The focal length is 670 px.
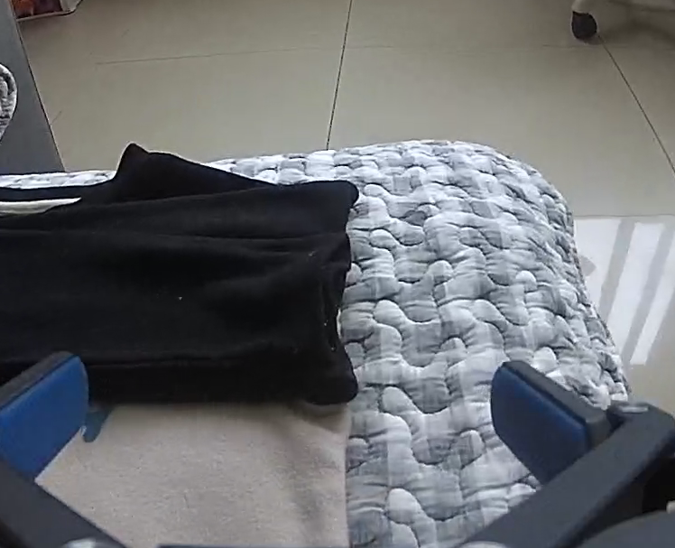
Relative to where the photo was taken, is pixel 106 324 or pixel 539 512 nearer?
pixel 539 512

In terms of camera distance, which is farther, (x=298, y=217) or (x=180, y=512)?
(x=298, y=217)

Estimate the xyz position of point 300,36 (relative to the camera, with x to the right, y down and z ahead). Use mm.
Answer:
(-84, -551, 1497)

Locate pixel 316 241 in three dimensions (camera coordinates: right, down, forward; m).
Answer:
(-0.010, -0.015, 0.316)

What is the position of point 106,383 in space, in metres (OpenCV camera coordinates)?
(-0.098, 0.048, 0.274)

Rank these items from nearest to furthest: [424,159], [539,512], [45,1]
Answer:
[539,512], [424,159], [45,1]

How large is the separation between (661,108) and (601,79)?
150 mm

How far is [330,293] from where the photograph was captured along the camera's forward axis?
0.285 metres

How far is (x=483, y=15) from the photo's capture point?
1.513 metres

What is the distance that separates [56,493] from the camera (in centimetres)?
24.5

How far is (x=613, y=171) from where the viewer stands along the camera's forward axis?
3.408ft

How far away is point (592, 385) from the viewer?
0.293m

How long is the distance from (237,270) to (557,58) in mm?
1227

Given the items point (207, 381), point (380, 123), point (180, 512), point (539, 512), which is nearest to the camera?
point (539, 512)

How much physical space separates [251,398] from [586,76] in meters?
1.224

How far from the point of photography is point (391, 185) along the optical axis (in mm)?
391

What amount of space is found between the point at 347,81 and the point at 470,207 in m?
1.009

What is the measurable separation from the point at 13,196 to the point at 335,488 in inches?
11.58

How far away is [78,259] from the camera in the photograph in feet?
1.091

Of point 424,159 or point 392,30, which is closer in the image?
point 424,159

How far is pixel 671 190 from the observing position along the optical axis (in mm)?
985

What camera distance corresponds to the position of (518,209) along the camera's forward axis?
38.0 cm

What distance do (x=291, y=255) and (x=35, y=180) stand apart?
0.244m
